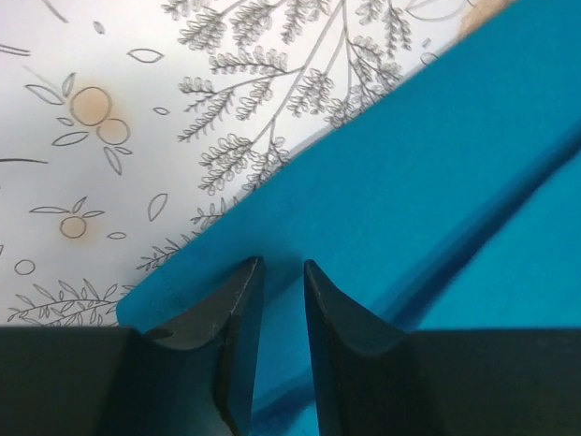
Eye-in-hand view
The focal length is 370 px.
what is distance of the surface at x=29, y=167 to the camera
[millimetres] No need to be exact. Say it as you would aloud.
One hundred seventeen millimetres.
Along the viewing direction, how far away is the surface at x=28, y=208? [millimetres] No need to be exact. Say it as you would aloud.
One hundred twenty-one millimetres.
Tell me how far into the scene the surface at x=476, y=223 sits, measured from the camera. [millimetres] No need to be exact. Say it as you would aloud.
One hundred seventy-seven millimetres.
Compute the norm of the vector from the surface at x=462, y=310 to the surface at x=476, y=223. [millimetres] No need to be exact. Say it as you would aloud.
Forty-eight millimetres.
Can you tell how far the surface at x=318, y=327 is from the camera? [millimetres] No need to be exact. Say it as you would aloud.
Seventy-nine millimetres.
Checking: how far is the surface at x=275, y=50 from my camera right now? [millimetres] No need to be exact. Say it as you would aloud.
One hundred twenty-seven millimetres.
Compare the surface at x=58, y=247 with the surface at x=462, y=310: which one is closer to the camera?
The surface at x=58, y=247.
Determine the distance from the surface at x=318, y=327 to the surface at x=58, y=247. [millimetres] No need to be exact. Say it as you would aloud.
One hundred two millimetres.
